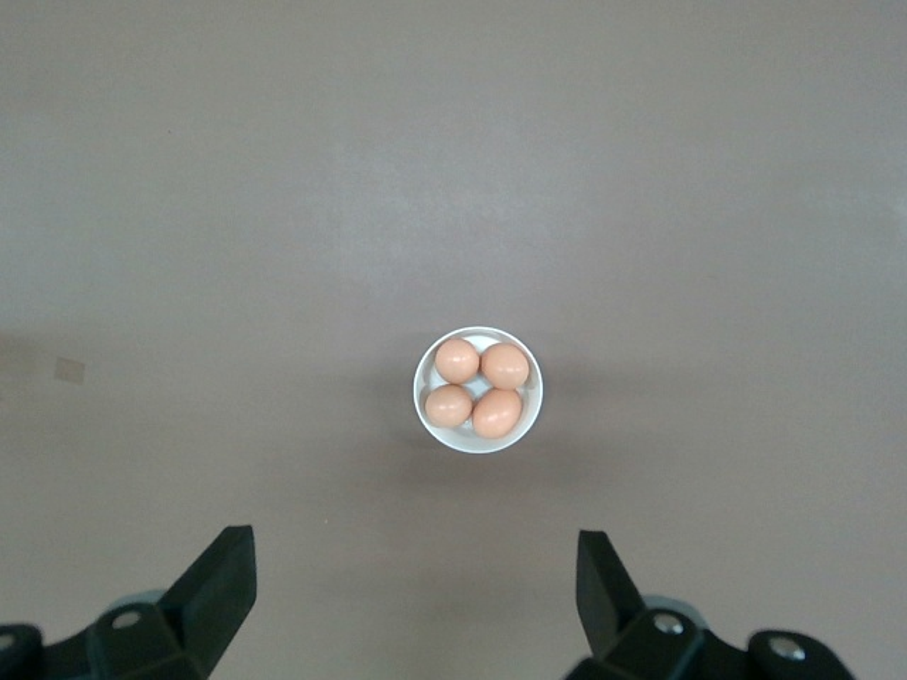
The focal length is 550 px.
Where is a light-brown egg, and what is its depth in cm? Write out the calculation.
Pixel: (455, 357)
Opposite edges: (435, 361), (479, 361)
Apparent span = 479 - 435 = 44 px
Actual span ≈ 4.0 cm
Distance = focal length * actual span / apparent span = 550 * 4.0 / 44 = 50.0 cm
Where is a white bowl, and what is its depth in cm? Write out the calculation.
Pixel: (461, 438)
Opposite edges: (414, 389), (542, 389)
Apparent span = 542 - 414 = 128 px
Actual span ≈ 11.9 cm
Distance = focal length * actual span / apparent span = 550 * 11.9 / 128 = 51.1 cm
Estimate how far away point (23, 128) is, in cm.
52.9
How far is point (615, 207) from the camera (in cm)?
53.1
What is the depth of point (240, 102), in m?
0.524
